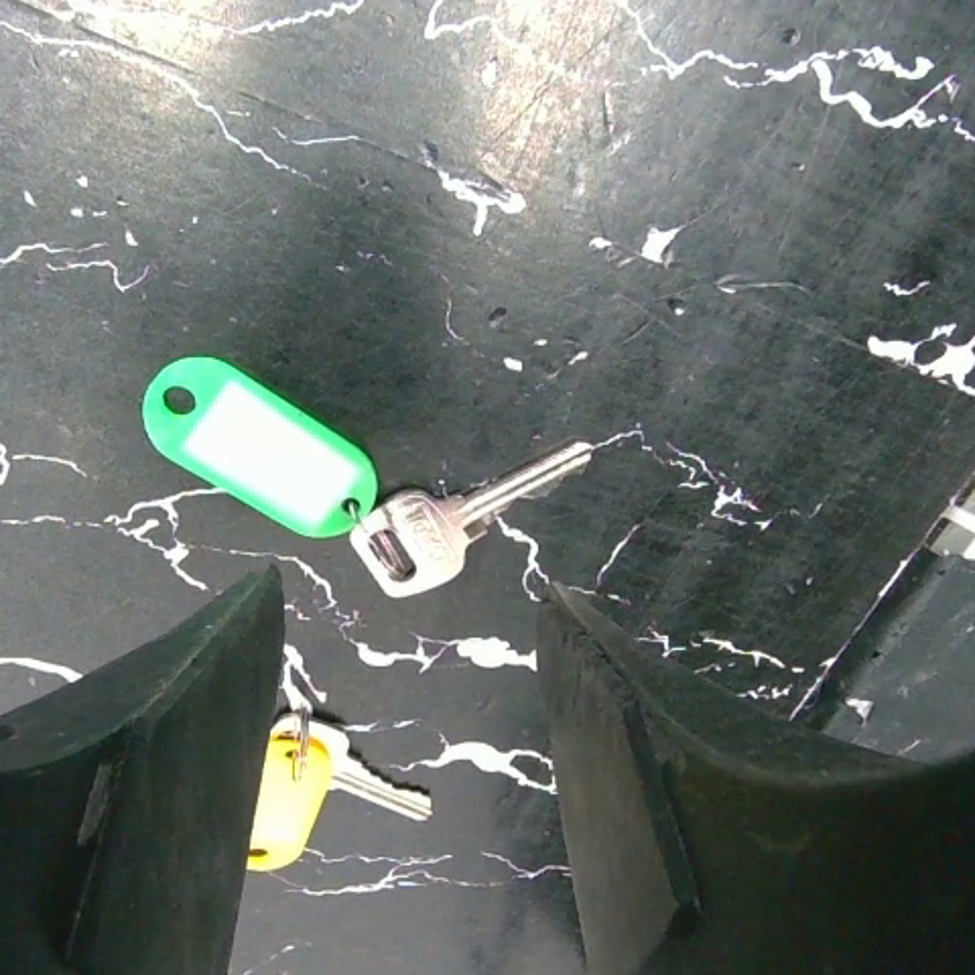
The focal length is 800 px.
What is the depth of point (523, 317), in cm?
15.0
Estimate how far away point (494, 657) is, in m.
0.19
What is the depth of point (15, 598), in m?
0.17
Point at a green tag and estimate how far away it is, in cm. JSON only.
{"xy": [214, 421], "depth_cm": 15.0}
